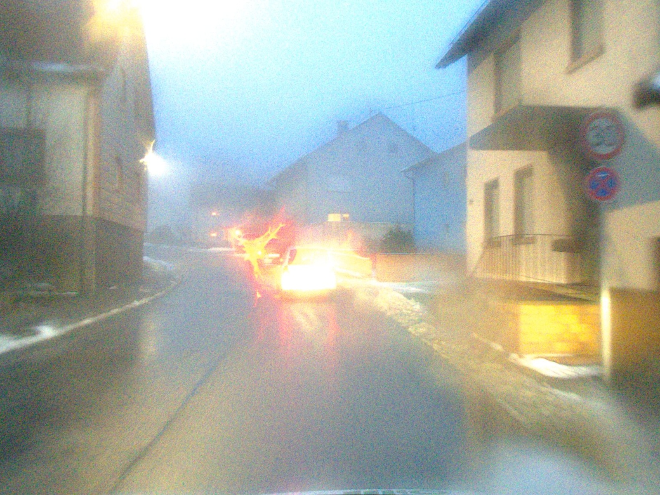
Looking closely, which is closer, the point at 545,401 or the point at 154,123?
the point at 545,401

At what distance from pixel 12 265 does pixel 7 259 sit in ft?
10.4

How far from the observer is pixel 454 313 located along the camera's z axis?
1451 centimetres

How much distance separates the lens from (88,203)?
1825 centimetres

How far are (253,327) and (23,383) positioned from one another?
5069 millimetres

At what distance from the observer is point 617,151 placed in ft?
30.8

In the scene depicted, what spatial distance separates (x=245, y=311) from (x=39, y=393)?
8.50 m

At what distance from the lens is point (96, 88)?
59.9 feet

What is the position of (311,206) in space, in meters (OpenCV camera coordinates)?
(-1.31, -2.88, 48.47)

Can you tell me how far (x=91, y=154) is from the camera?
18.3 meters

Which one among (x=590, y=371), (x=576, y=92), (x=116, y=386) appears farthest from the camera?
(x=576, y=92)

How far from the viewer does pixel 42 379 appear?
7.92 m

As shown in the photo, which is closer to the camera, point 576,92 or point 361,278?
point 576,92

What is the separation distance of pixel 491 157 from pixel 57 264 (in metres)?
11.6

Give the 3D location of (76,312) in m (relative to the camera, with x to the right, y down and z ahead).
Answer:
(-5.45, 1.33, 14.65)

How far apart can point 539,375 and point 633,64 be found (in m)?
4.12

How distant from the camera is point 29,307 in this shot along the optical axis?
48.4 ft

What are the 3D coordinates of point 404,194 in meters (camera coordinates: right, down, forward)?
(5.60, -3.80, 50.15)

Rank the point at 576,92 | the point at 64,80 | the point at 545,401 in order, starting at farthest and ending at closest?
the point at 64,80 → the point at 576,92 → the point at 545,401

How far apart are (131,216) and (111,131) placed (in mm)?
4083

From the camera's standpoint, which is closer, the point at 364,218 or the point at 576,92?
the point at 576,92

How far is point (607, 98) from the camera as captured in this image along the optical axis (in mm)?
9384

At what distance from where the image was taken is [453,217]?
3518 cm
